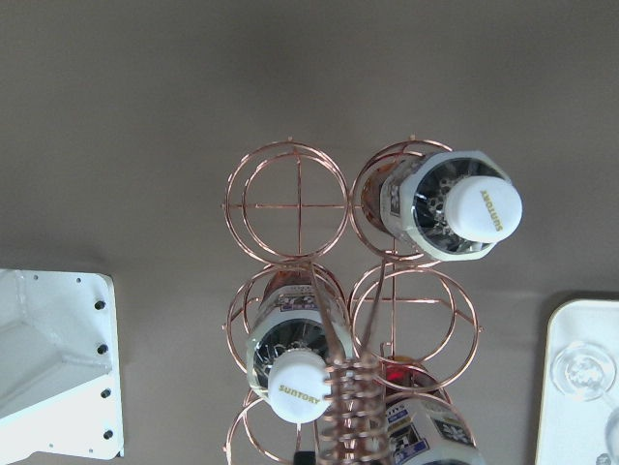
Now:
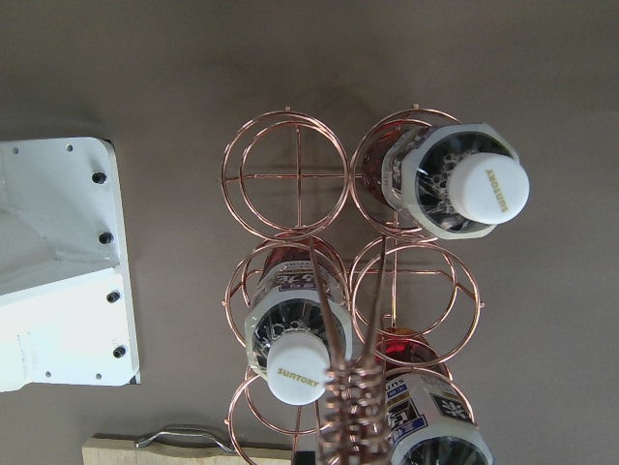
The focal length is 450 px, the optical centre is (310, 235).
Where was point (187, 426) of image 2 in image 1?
out of view
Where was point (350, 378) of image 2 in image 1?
moved
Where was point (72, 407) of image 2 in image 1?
out of view
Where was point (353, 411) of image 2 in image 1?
moved
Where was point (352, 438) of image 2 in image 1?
moved
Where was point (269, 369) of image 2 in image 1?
moved
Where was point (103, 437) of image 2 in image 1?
out of view
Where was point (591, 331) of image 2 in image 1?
out of view
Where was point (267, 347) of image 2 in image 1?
on the gripper
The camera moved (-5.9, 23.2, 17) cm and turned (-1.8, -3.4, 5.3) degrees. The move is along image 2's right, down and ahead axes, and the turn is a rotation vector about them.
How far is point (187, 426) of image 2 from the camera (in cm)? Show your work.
In image 1: out of view, so can't triangulate
Depth ≈ 48.2 cm
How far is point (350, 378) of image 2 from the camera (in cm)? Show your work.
In image 1: it moved, so can't triangulate
Depth ≈ 16.3 cm
